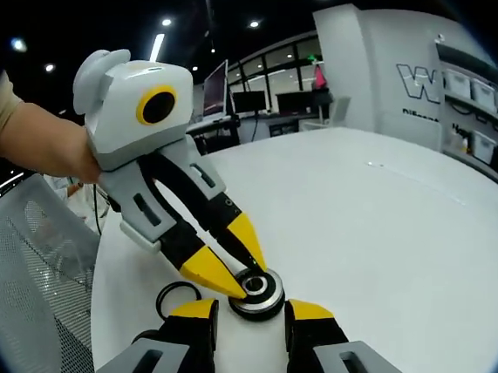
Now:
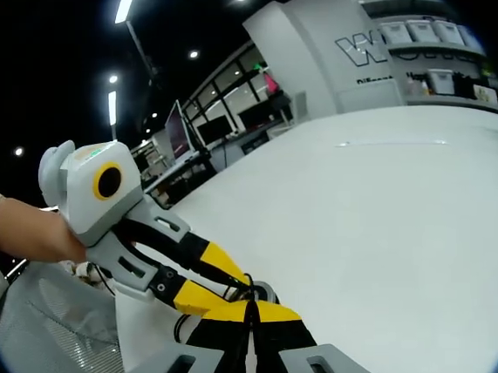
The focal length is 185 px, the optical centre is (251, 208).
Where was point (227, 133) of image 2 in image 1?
[260, 109]
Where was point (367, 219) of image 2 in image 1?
[383, 246]
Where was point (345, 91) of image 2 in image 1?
[389, 114]
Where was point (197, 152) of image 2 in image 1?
[228, 117]
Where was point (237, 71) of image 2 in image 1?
[290, 55]
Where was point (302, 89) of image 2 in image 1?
[348, 95]
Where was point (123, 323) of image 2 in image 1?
[103, 267]
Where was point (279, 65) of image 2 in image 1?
[334, 65]
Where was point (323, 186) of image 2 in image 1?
[348, 197]
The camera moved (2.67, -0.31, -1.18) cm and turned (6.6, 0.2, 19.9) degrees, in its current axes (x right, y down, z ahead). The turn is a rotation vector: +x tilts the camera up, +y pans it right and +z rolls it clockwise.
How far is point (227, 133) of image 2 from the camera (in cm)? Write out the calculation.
Match in image 1: (260, 109)
Lens distortion: too large to triangulate
Depth by eye: about 255.8 cm
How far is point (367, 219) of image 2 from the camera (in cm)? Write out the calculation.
Match in image 1: (383, 246)
Lens distortion: too large to triangulate
Depth by eye: about 17.2 cm
